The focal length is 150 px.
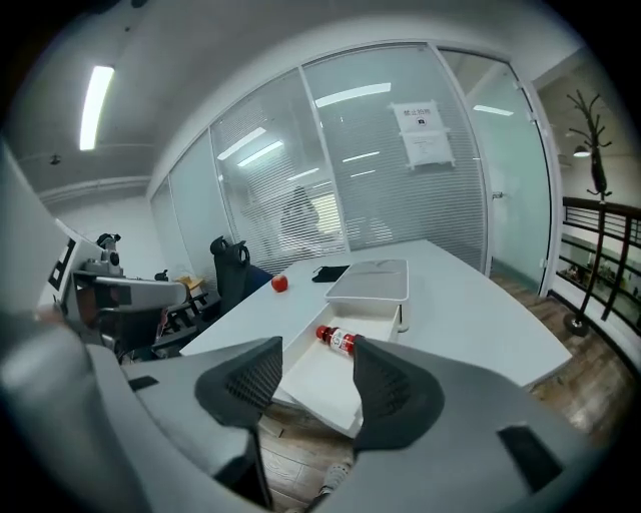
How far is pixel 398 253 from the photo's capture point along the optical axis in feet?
2.55

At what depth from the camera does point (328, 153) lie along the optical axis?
90.9 cm

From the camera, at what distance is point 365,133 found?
0.81m

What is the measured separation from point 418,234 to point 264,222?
46.62 inches

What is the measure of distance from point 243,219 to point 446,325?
1.49 m

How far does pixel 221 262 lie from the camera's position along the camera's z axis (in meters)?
1.33

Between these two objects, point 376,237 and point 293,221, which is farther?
point 293,221

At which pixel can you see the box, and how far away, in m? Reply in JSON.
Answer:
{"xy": [374, 326], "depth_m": 0.317}

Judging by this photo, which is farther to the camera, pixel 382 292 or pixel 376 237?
pixel 376 237

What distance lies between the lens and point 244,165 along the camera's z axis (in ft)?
3.62

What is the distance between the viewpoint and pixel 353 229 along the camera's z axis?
3.416ft

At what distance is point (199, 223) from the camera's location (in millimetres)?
1426

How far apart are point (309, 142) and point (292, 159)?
0.17m

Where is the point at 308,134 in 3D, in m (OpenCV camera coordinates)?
(-0.085, -0.901, 0.903)

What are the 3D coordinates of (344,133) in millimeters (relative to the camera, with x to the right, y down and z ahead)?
(157, -857, 845)

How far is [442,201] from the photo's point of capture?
2.649 ft

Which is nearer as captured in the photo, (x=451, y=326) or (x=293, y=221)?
(x=451, y=326)

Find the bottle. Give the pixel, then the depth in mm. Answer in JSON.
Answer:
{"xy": [339, 338], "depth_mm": 260}

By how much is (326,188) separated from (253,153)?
0.71 metres
